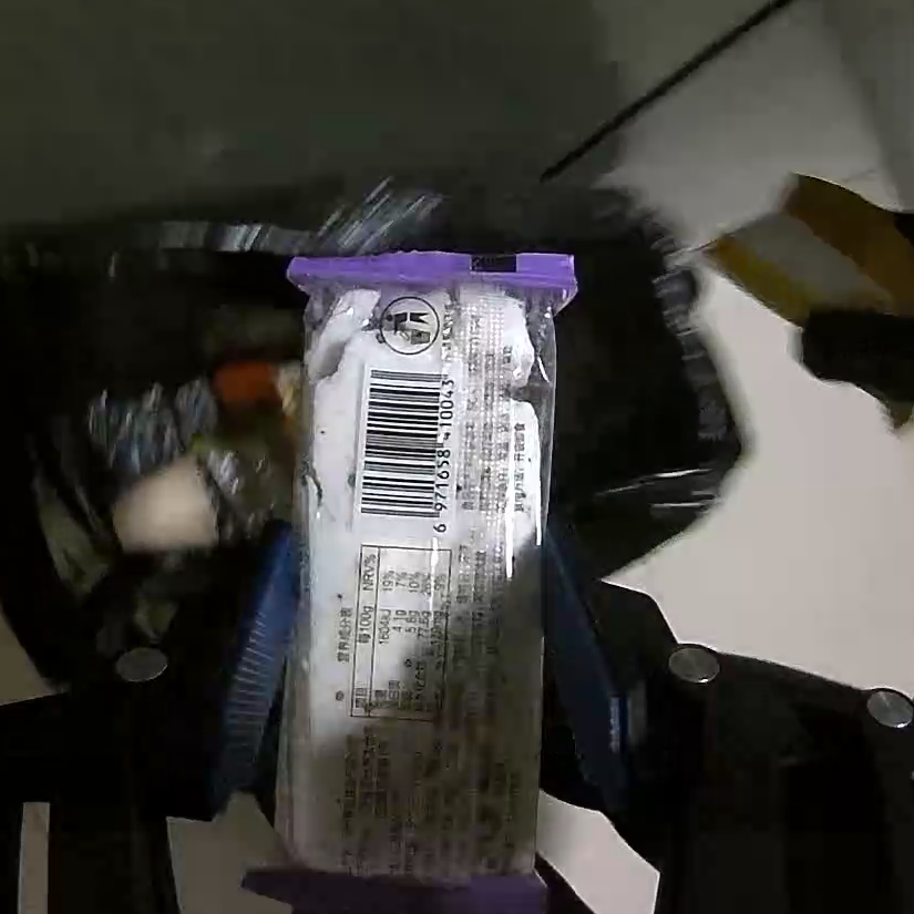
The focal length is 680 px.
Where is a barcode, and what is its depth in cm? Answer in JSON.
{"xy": [400, 445], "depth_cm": 10.8}
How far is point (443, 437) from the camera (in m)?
0.109
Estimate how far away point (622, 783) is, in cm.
6.5
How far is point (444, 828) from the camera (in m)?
0.091
